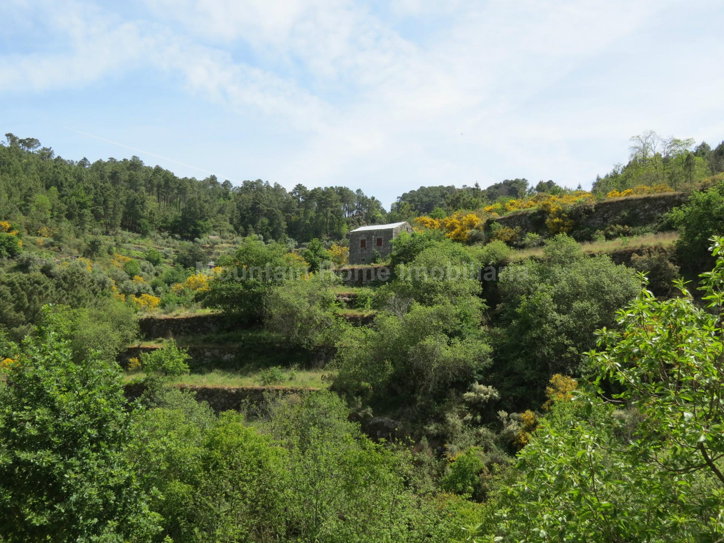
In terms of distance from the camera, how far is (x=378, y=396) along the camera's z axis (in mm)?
20109

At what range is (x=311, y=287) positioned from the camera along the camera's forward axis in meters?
26.1

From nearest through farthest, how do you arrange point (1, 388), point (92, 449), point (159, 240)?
1. point (92, 449)
2. point (1, 388)
3. point (159, 240)

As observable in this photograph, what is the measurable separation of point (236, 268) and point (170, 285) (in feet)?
88.0

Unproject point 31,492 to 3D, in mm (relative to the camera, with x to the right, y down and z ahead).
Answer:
(-6366, 4248, 8344)

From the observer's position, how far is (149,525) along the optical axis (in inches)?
348

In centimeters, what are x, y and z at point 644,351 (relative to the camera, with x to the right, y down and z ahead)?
(337, 95, 518)

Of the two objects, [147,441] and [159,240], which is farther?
[159,240]

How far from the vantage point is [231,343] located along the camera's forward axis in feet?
93.0

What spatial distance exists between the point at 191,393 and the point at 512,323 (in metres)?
15.4

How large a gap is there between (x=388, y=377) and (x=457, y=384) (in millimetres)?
3066

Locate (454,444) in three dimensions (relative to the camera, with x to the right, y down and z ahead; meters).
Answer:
(3.50, 6.53, 16.39)

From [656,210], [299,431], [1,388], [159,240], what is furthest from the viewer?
[159,240]

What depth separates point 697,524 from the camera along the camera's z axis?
4688mm

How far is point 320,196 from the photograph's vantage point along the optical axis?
78250 millimetres

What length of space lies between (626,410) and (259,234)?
6922 cm

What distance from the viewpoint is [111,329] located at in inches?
1131

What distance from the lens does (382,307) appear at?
947 inches

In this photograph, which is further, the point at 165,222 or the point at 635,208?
the point at 165,222

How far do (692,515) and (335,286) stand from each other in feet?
90.6

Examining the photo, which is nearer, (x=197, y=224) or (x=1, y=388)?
(x=1, y=388)

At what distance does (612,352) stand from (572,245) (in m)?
19.7

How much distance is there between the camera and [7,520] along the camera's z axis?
329 inches
